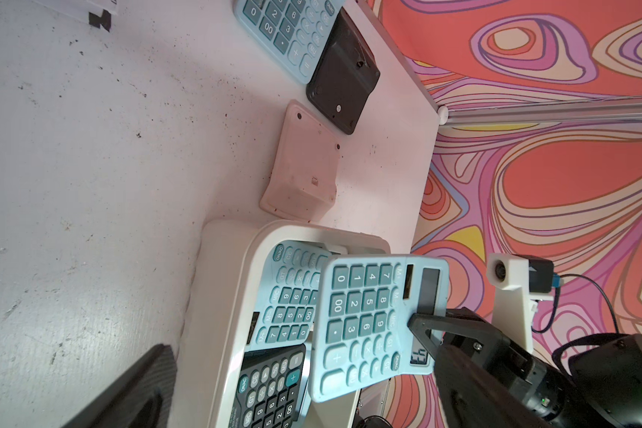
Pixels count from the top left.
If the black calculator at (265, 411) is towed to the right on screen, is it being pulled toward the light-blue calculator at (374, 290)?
Yes.
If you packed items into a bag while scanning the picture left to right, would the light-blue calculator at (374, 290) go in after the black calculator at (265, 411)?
Yes.
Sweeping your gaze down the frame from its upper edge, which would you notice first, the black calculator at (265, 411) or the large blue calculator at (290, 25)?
The large blue calculator.
